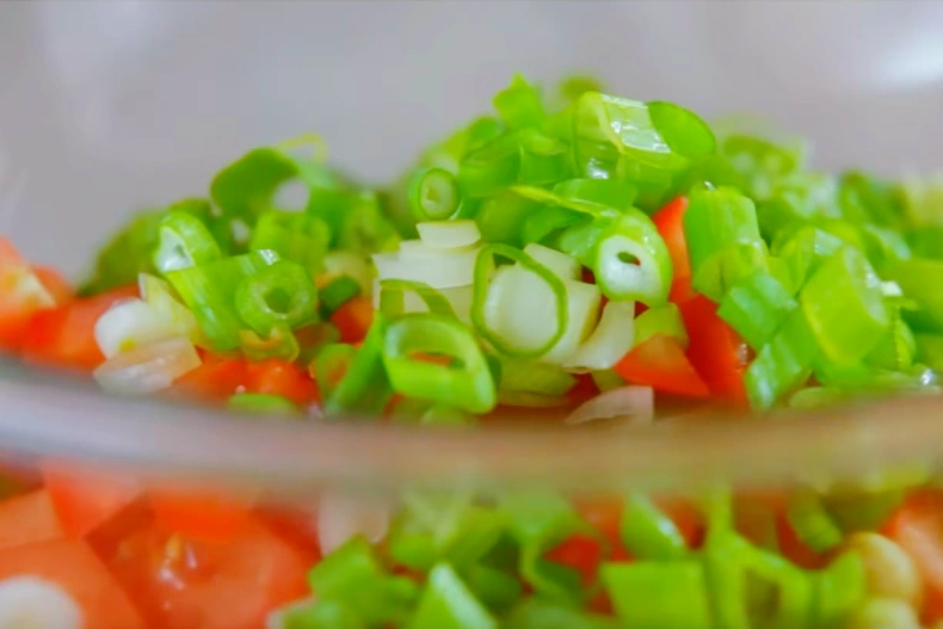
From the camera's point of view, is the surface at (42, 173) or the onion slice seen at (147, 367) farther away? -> the surface at (42, 173)
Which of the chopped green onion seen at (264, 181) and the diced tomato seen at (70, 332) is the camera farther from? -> the chopped green onion
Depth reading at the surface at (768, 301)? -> approx. 16.6 centimetres
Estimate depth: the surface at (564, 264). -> approx. 17.5 centimetres
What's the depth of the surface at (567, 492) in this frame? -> approx. 13.1 centimetres
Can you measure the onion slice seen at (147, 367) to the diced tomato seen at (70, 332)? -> approx. 2.1 centimetres
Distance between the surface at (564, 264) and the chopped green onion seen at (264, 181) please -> approx. 5.8 centimetres
